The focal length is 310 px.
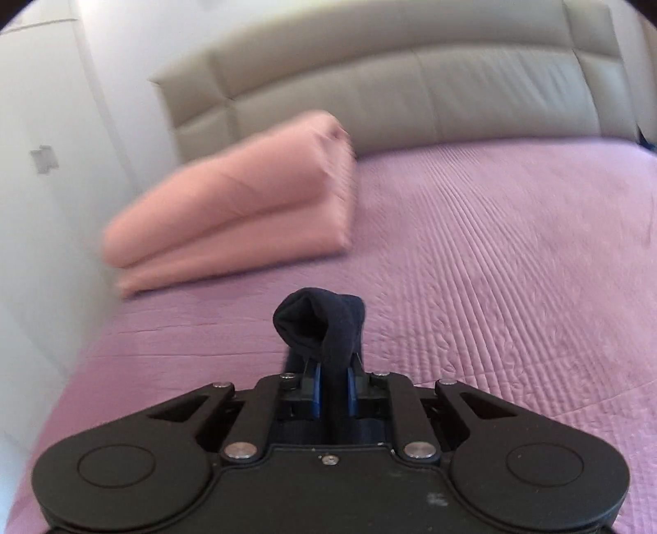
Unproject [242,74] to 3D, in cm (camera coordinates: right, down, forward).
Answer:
(-33.0, -76.5, 86.9)

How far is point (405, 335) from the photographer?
34.3 cm

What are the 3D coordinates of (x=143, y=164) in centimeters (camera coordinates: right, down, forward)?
(-104.8, -67.5, 134.8)

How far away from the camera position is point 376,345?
346mm

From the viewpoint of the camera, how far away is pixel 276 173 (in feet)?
1.60

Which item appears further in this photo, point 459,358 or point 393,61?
point 393,61

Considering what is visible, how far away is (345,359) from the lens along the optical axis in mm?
118

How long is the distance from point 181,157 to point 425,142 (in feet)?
3.07

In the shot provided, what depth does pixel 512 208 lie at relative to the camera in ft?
1.60

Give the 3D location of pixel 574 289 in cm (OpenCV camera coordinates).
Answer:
(30.7, 0.3, 30.1)

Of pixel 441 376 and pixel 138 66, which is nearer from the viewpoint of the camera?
pixel 441 376

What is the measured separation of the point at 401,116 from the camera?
2.798 feet

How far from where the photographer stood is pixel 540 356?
0.26m

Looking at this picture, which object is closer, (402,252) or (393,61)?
(402,252)

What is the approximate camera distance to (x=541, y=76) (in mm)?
680

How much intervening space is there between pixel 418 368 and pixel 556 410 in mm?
152

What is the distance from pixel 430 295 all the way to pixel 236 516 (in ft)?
1.22

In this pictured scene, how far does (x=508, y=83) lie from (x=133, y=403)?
4.205 ft

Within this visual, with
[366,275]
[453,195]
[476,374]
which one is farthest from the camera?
[453,195]

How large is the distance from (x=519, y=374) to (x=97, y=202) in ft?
5.68

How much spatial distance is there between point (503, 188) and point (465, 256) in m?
0.27

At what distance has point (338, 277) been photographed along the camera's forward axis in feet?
1.56

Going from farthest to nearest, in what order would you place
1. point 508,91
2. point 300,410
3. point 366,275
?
point 508,91 > point 366,275 > point 300,410
